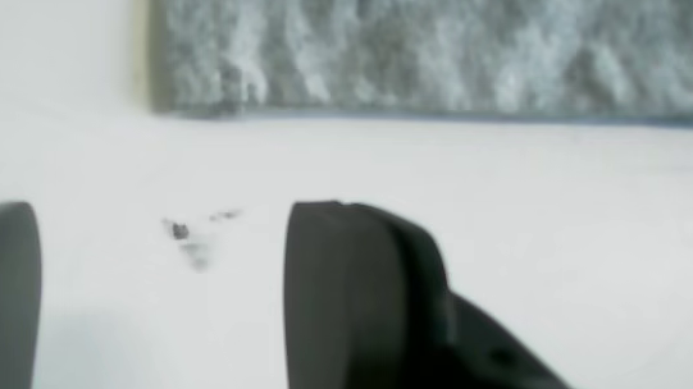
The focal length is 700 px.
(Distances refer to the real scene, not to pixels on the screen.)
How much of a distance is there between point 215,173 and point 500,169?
2.64 inches

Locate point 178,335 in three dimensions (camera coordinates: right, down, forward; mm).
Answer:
(-39, 33, 158)

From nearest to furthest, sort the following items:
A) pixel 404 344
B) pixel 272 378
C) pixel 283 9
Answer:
1. pixel 404 344
2. pixel 272 378
3. pixel 283 9

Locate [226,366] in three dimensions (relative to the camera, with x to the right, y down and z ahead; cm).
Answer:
(-2.8, 4.0, 15.7)

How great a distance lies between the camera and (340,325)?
0.290 feet

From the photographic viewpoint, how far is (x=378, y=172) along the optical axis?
17.5 cm

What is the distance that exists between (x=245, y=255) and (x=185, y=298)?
0.70 inches

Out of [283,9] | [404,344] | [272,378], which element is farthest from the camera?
[283,9]

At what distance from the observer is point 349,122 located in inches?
6.99

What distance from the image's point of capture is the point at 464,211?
175mm

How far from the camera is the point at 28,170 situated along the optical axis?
0.16m

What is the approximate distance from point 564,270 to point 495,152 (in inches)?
1.24

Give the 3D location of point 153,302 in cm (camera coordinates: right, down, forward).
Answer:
(-4.6, 2.5, 15.9)

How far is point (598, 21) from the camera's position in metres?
0.19

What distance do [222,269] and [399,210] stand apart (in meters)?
0.04

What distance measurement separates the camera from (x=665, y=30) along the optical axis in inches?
7.55

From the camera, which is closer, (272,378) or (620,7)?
(272,378)

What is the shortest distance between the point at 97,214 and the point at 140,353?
0.04 meters

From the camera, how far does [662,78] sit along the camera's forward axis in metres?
0.19

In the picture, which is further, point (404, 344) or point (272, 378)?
point (272, 378)

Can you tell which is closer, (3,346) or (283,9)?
(3,346)

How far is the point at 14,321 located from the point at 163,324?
6.3cm

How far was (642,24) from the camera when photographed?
0.19 metres
